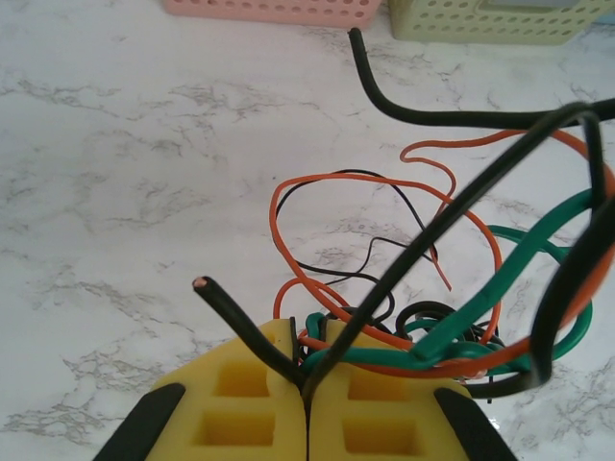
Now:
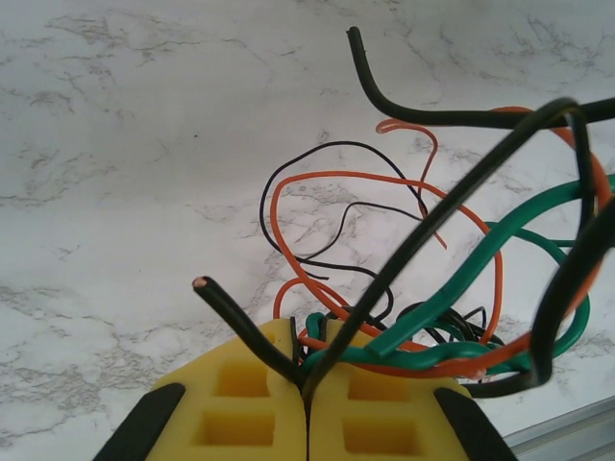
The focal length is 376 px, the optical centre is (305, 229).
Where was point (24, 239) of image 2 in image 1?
[133, 253]
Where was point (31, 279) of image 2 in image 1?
[134, 286]
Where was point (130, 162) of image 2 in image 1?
[220, 197]
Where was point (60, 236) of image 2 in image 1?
[160, 253]
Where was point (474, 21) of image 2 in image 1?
[519, 89]
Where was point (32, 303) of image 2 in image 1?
[133, 306]
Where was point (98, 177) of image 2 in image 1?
[194, 207]
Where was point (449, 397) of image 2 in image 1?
on the gripper
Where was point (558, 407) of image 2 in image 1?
out of view
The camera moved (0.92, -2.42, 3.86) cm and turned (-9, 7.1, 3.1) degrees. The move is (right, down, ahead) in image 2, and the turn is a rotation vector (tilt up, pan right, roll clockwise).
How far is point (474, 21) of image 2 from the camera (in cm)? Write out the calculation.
Same point in image 1: (519, 89)
Lens distortion: small
With the camera's turn undone = (519, 89) rotated by (9, -7.1, -3.1) degrees = (465, 18)
Disparity in x = 465 - 474 = -9 px, too small to triangulate
Depth ~ 33.9 cm
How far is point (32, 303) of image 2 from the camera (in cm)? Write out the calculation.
Same point in image 1: (133, 306)
Lens distortion: small
With the camera's turn undone = (133, 306) rotated by (9, -7.1, -3.1) degrees = (81, 260)
Disparity in x = 81 - 32 = 49 px
Pixels from centre = 81 - 305 = -224 px
Depth = (focal length * move right - pixels from centre * move ahead) / disparity = (376 * 0.92 - (-224) * 3.86) / 49 = (345.92 - (-864.64)) / 49 = 1210.56 / 49 = 24.7 cm
